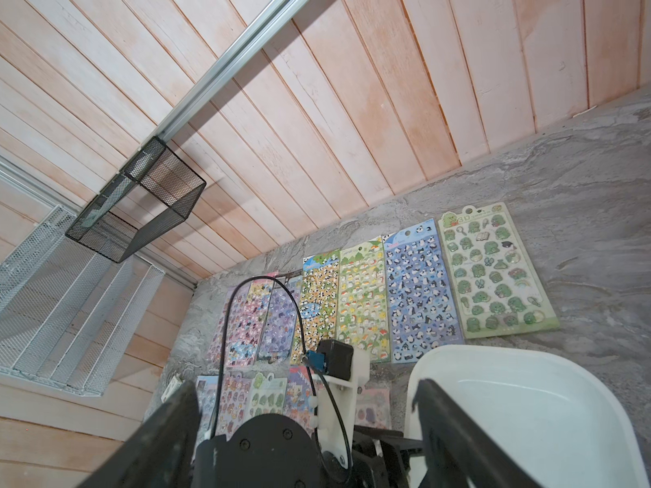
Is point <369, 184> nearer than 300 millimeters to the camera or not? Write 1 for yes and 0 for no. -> 0
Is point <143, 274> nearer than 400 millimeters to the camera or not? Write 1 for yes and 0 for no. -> 0
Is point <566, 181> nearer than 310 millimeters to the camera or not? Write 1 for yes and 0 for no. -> 0
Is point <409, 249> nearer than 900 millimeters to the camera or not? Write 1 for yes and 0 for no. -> 1
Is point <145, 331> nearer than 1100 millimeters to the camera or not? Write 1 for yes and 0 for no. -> 1
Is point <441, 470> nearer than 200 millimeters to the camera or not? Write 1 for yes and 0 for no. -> 1
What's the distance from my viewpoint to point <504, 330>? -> 351 millimeters
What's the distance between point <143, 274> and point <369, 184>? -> 706 millimeters
